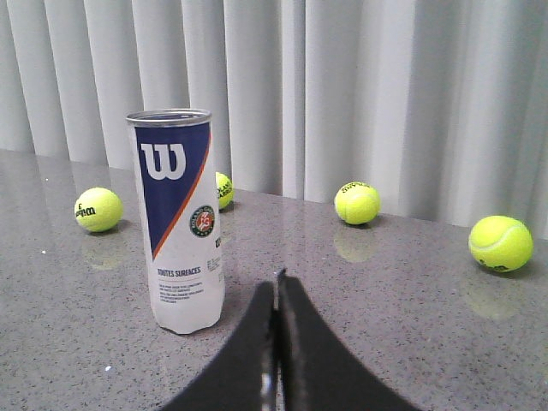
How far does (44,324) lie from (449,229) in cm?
54.7

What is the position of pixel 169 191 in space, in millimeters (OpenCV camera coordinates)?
(-86, -4, 354)

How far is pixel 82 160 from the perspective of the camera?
3.500 ft

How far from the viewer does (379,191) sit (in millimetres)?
706

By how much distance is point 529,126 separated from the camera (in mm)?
594

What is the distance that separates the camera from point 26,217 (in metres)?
0.725

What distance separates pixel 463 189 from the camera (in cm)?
64.9

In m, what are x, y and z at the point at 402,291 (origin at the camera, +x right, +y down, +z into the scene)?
(0.147, 0.108, 0.475)

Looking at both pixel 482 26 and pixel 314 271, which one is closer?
pixel 314 271

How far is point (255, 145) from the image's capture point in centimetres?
79.4

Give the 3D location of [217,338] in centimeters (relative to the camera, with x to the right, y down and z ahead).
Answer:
(-5.1, 13.6, 40.3)

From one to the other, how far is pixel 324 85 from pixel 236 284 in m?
0.366

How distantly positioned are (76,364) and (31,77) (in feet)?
2.989

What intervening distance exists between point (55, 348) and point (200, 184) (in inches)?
8.26

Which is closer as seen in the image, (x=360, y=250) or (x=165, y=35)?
(x=360, y=250)

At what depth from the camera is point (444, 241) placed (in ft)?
1.960

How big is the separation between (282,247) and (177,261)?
0.758 feet

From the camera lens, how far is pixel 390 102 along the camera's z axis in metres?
0.654

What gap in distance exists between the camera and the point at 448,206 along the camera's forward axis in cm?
67.9

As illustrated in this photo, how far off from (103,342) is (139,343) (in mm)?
36

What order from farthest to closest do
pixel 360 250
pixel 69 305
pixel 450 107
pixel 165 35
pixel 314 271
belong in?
pixel 165 35, pixel 450 107, pixel 360 250, pixel 314 271, pixel 69 305

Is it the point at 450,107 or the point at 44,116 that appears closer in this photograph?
the point at 450,107

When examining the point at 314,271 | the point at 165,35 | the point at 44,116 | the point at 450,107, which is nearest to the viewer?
the point at 314,271
